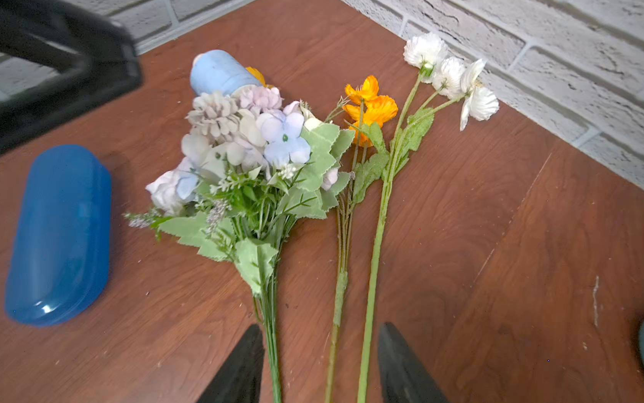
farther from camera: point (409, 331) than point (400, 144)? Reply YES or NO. NO
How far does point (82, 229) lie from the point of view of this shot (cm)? The camera is 22.6 cm from point (82, 229).
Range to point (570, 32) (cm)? About 31.5 cm from the camera.
